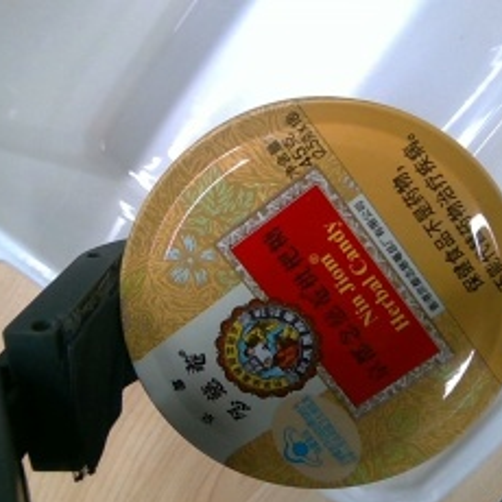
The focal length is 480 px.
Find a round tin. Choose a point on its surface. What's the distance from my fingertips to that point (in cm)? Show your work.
Where the fingertips would meet: at (304, 293), depth ≈ 11.4 cm
Round tin: at (326, 267), depth ≈ 6.9 cm
Ahead = object depth - fingertip depth = 6.9 - 11.4 = -4.5 cm
Right of the fingertips ≈ -0.1 cm
Down from the fingertips ≈ -0.7 cm
Total distance = sqrt(ahead^2 + right^2 + down^2) = sqrt((-4.5)^2 + (-0.1)^2 + (-0.7)^2) = 4.6 cm
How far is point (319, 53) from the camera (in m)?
0.223
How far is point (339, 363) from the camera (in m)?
0.072
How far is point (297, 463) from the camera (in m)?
0.076
